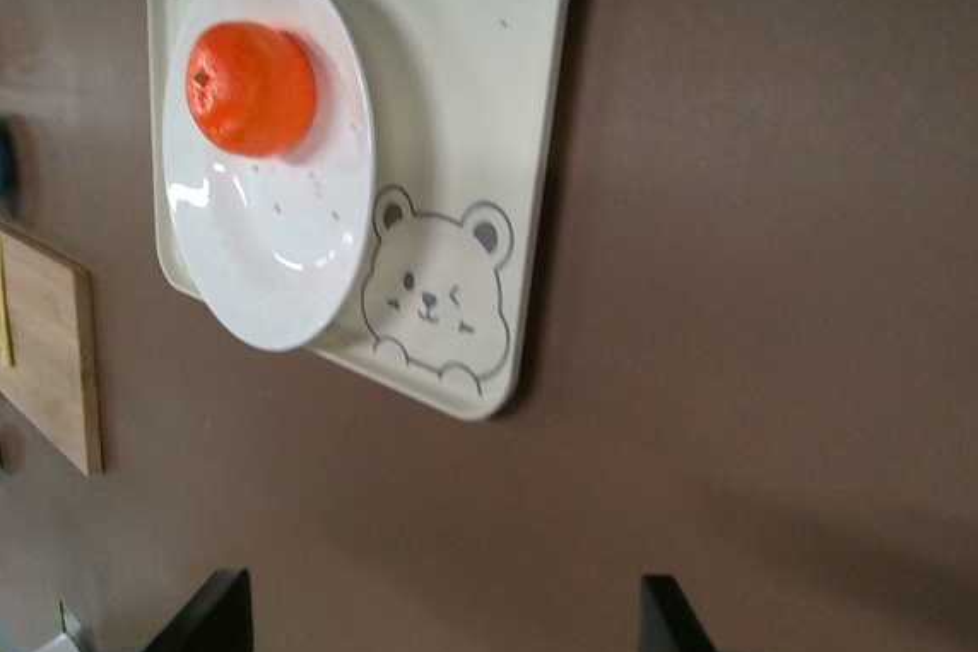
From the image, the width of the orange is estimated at 71 mm.
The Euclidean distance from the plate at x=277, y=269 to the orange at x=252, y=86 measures 132 mm.
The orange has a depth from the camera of 355 mm.
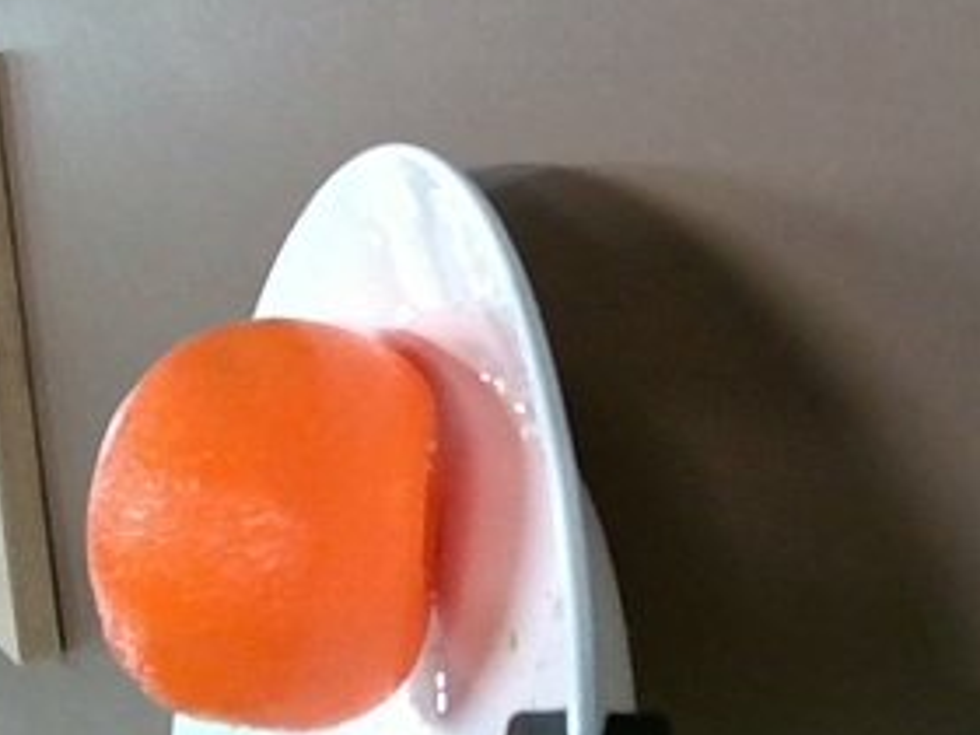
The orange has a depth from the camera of 209 mm.
